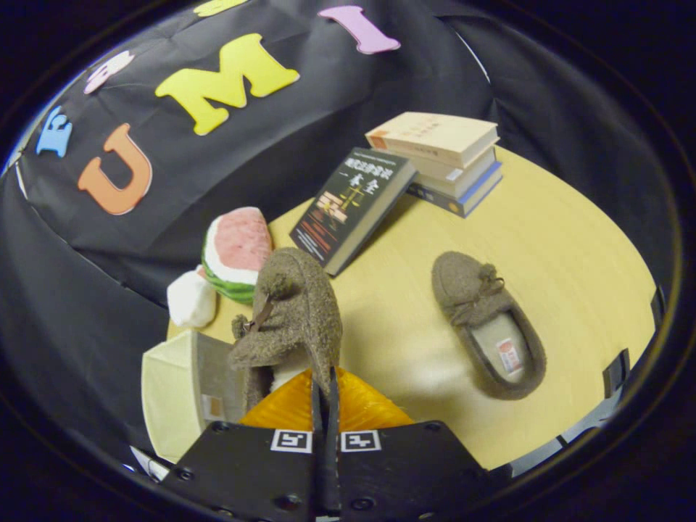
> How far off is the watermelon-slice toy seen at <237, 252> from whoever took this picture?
424 mm
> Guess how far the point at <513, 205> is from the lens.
356 mm
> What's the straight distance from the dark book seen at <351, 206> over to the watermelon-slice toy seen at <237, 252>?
243 mm
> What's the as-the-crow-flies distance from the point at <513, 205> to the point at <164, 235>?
1005 mm
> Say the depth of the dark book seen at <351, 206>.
414 mm
